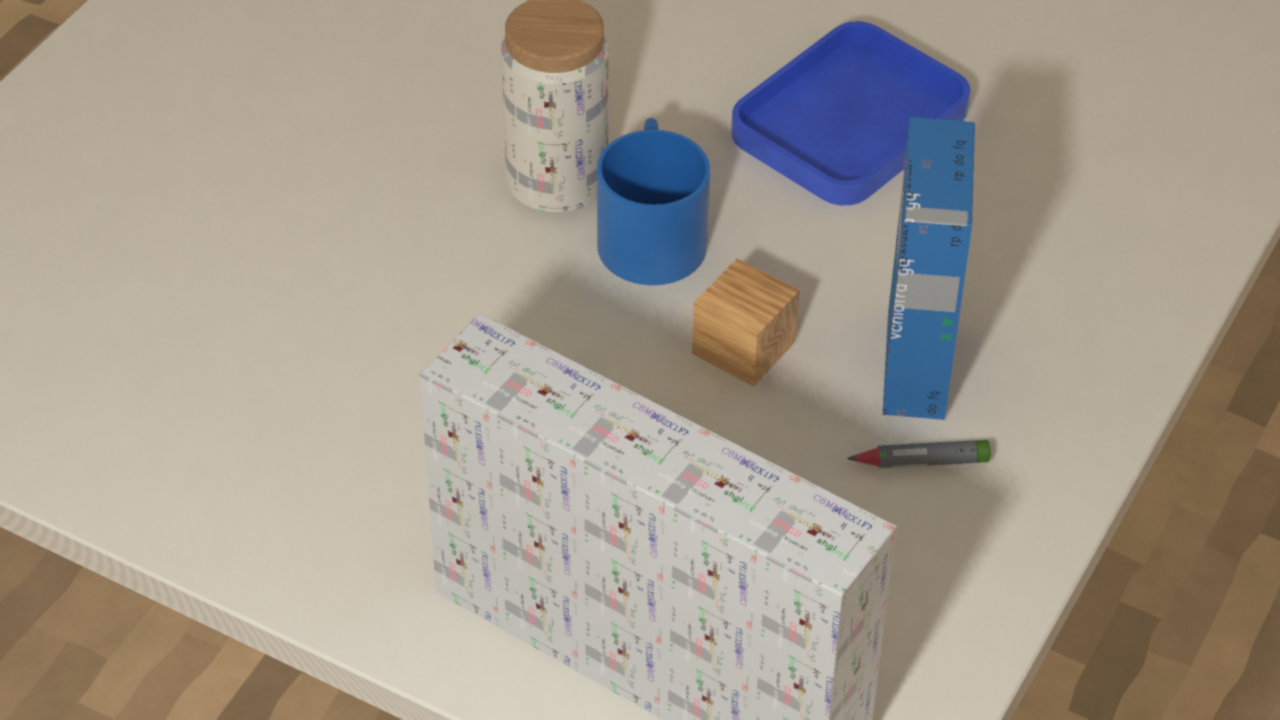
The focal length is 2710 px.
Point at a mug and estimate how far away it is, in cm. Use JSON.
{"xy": [646, 229], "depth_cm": 187.3}
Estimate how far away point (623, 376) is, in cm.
185.6
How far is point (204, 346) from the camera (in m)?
1.870
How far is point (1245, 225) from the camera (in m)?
1.960
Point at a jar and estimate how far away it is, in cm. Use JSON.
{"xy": [554, 102], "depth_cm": 187.6}
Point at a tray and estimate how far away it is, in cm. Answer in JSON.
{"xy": [846, 111], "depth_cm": 203.4}
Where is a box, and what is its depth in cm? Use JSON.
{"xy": [646, 542], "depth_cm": 154.8}
